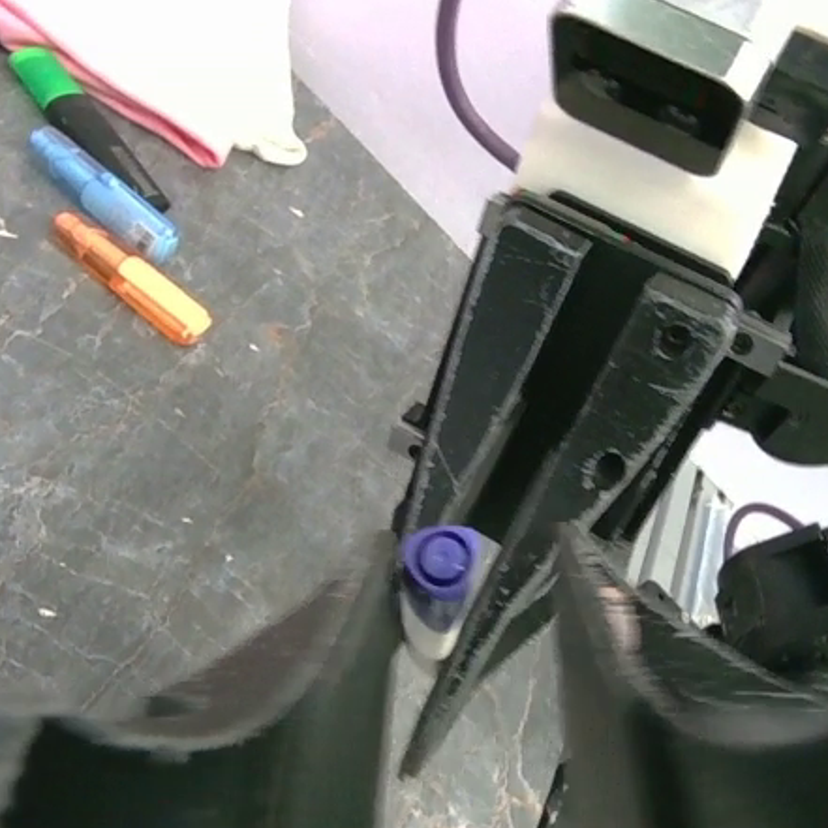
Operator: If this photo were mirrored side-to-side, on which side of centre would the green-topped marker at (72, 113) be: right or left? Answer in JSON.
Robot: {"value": "right"}
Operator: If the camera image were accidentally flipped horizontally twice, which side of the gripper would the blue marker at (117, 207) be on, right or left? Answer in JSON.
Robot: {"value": "left"}
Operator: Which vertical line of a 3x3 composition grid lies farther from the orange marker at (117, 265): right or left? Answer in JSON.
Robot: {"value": "right"}
